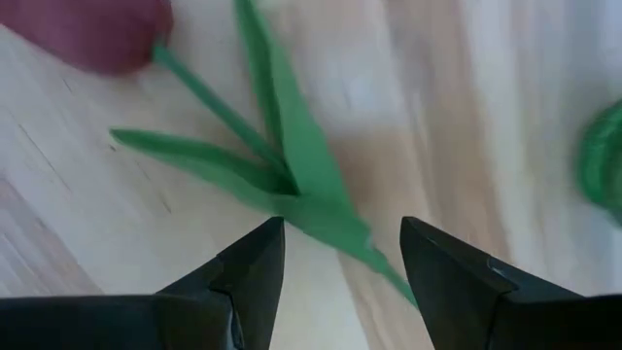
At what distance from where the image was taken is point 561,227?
15.8 cm

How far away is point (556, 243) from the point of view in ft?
0.52

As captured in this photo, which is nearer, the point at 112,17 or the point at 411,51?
the point at 112,17

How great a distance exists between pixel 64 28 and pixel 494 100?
0.16 meters

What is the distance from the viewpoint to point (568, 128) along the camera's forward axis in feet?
0.47

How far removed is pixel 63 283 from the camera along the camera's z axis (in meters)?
0.12

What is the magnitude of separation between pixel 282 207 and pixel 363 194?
3.7 centimetres

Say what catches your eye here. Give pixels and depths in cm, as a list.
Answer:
- loose maroon tulip [97,35]: 9.5 cm

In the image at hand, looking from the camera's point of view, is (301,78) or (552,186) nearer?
(301,78)

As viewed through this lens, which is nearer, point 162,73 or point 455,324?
point 455,324

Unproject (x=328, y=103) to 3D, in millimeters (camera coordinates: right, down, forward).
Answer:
(5, -29, 123)

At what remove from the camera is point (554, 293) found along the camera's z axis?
58 millimetres

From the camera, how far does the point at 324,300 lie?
14.4cm

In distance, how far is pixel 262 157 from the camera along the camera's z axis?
0.12 meters

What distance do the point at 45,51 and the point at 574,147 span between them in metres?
0.22

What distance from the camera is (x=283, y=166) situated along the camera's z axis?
0.12m

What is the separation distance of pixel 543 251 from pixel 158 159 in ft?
0.61

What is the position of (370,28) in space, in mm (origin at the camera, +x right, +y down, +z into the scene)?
(21, -57, 119)
